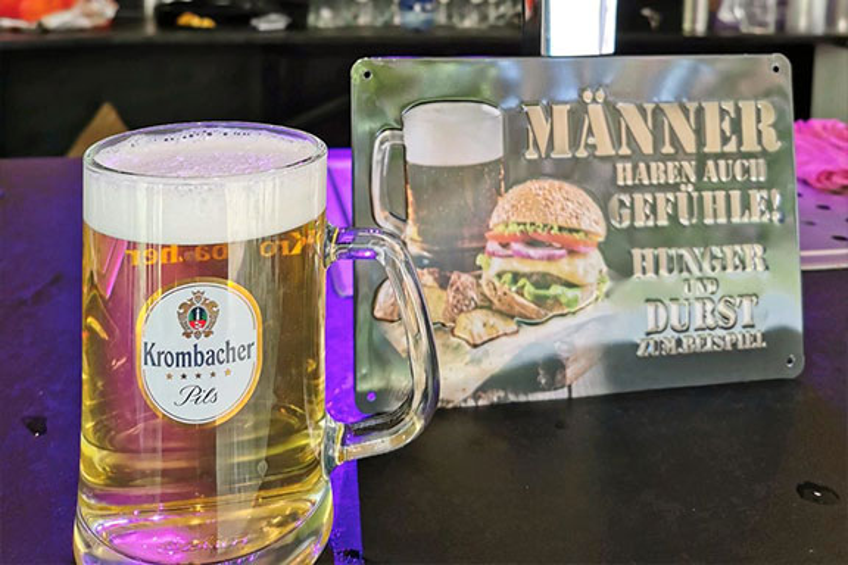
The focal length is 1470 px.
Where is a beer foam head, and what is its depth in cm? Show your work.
Location: (205, 183)
Edge pixels: (84, 192), (326, 174)
Apparent span = √((326 − 84)² + (192 − 174)²) = 243 px
Real span ≈ 8.6 cm
Distance = focal length × real span / apparent span = 1470 × 8.6 / 243 = 52.0 cm
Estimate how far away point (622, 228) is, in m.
0.66
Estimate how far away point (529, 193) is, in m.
0.65
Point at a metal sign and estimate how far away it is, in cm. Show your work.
Location: (582, 224)
Edge pixels: (357, 219), (794, 228)
Apparent span = √((794 − 357)² + (228 − 219)²) = 437 px
Real span ≈ 19.5 cm
Distance = focal length × real span / apparent span = 1470 × 19.5 / 437 = 65.6 cm
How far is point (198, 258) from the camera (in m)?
0.52
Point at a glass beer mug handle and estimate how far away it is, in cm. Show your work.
Location: (415, 339)
Edge pixels: (386, 233), (392, 448)
Apparent span = √((392 − 386)² + (448 − 233)²) = 215 px
Real span ≈ 8.2 cm
Distance = focal length × real span / apparent span = 1470 × 8.2 / 215 = 56.1 cm
